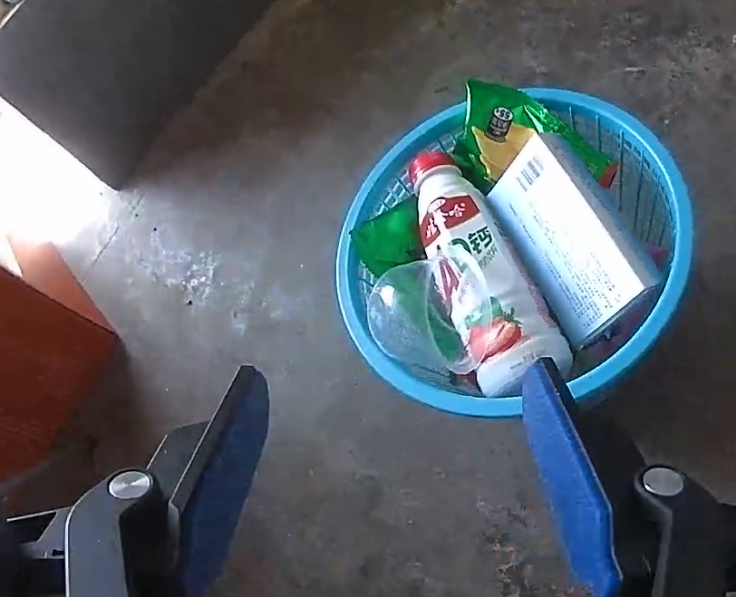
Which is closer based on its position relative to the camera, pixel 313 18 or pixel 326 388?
pixel 326 388

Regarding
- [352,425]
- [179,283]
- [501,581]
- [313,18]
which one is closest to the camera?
[501,581]

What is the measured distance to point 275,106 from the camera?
0.893m

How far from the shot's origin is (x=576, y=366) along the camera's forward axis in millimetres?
342

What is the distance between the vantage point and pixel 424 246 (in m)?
0.407

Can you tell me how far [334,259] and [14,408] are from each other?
1.810 feet

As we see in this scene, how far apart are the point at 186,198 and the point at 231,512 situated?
2.862 feet

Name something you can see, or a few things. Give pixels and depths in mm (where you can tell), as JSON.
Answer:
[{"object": "box", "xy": [570, 231], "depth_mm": 331}, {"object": "bottle", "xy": [470, 267], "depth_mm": 358}, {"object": "basket", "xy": [679, 204], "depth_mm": 305}, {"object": "clear cup", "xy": [411, 312]}]

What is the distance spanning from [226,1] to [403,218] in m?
0.820

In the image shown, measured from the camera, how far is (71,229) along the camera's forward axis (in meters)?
1.049

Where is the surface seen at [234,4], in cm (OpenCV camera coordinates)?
(-27.9, -58.8, 99.6)

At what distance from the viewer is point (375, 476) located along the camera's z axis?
0.556 m

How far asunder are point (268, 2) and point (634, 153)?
3.155ft

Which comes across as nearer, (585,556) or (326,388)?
(585,556)

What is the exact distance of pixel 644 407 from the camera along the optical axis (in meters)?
0.461

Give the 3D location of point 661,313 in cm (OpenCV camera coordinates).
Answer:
(16.9, 1.2, 29.3)

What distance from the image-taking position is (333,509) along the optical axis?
56.1 cm

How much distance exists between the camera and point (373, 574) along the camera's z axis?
51.2cm
